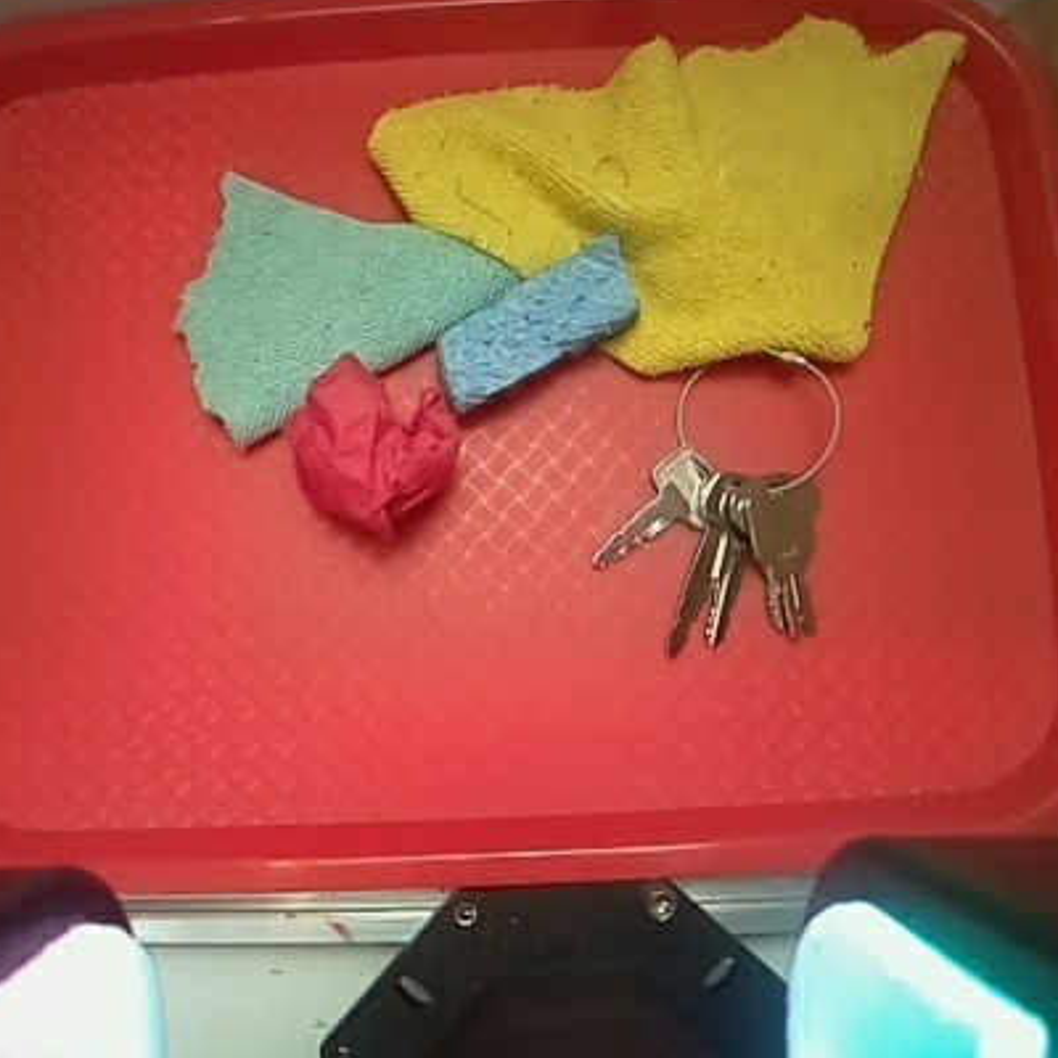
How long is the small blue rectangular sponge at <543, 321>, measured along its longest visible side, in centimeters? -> Approximately 6.5 cm.
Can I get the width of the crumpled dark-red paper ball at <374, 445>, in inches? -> Approximately 2.0 in.
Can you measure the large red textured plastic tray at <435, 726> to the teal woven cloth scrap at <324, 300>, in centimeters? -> Approximately 14.3 cm.
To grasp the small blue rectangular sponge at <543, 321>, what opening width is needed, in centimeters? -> Approximately 2.7 cm.
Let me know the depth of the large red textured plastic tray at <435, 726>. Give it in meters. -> Approximately 0.278 m.
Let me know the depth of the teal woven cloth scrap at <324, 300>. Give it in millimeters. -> Approximately 284 mm.
